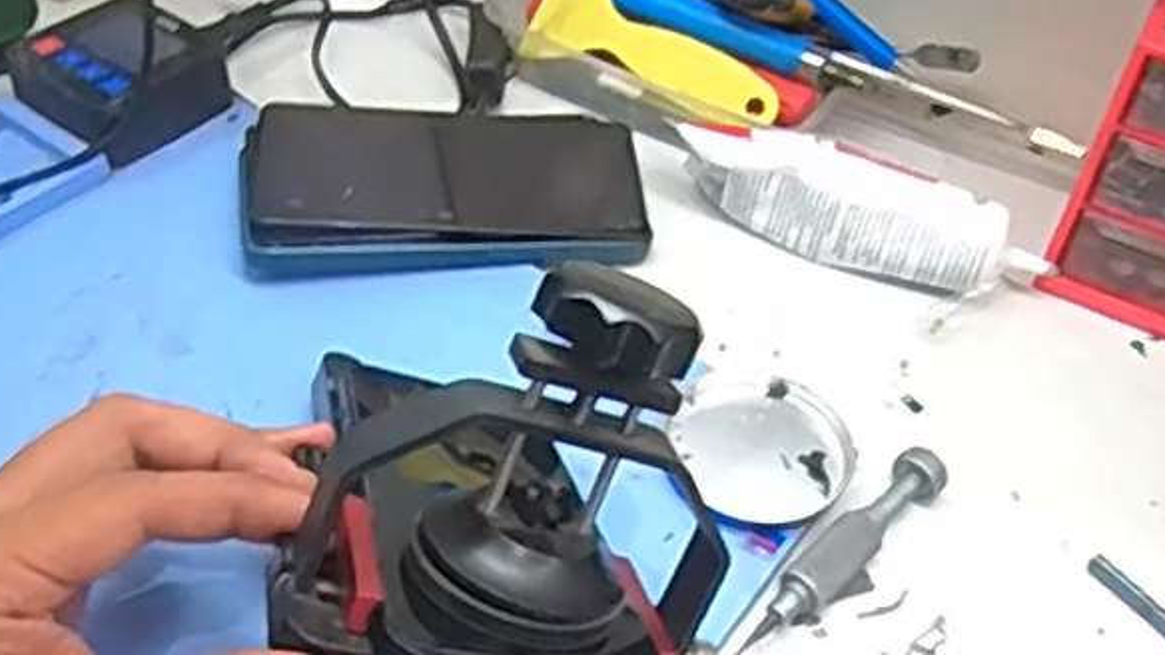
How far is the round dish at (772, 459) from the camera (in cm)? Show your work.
Edges: (673, 446), (855, 446)
Actual size: about 6.2 cm
Size in the image = 855 - 673 = 182 px
Focal length: about 1210 px
Distance = focal length * actual size / size in the image = 1210 * 6.2 / 182 = 41.2 cm
